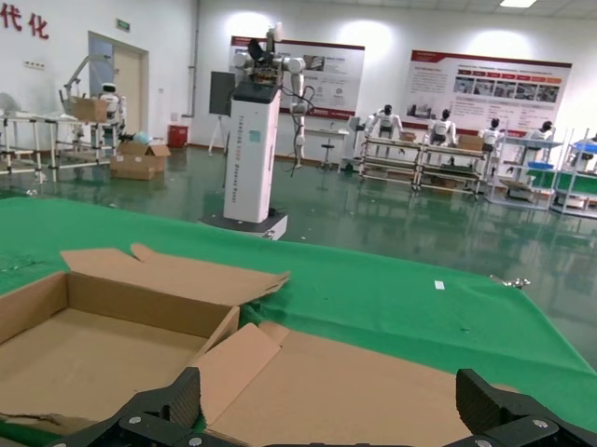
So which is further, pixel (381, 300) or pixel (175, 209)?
pixel (175, 209)

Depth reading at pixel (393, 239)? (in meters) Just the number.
3.5

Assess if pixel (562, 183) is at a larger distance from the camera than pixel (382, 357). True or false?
True

